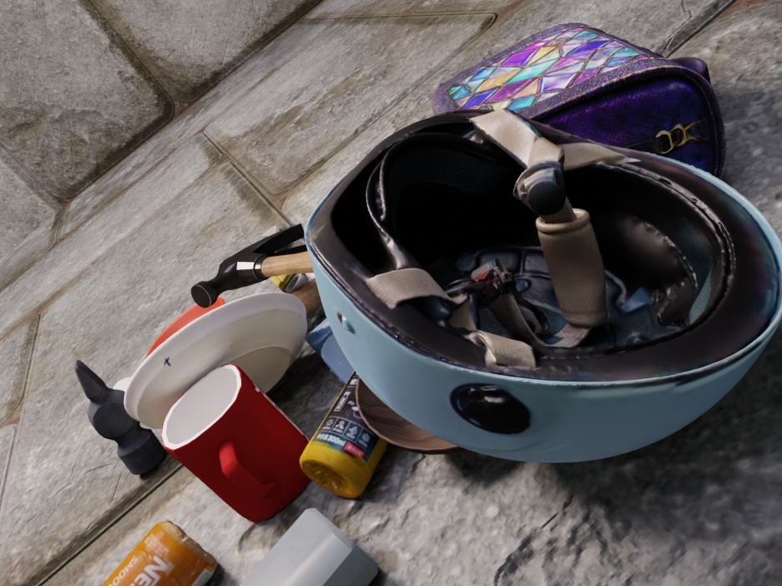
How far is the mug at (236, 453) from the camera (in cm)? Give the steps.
Endpoints: (186, 391), (294, 499)
Physical span ≈ 12.1 cm
Apparent span = sqrt((294 - 186)^2 + (499 - 391)^2) = 153 px
Focal length ≈ 760 px
Distance from the camera = focal length * physical span / apparent span = 760 * 12.1 / 153 = 60.1 cm
